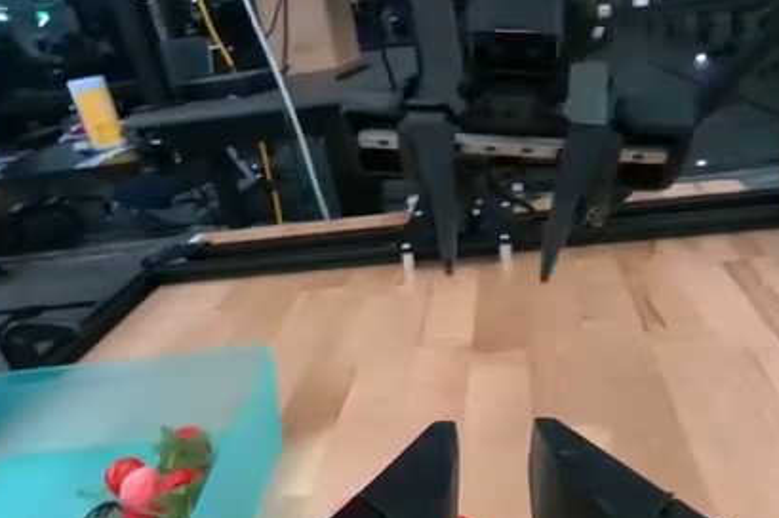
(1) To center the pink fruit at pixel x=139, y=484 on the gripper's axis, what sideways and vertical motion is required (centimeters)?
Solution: left by 19 / down by 15
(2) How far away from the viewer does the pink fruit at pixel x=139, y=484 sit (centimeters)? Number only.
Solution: 38
